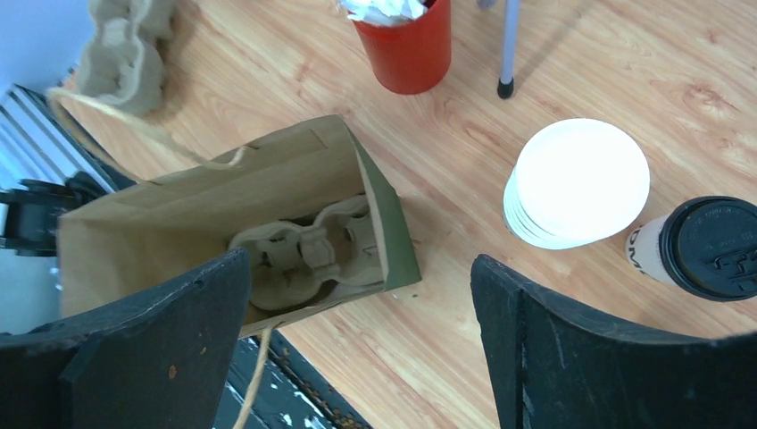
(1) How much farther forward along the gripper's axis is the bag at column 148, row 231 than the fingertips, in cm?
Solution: Around 11.5 cm forward.
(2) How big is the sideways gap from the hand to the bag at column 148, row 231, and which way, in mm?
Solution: Something like 190 mm left.
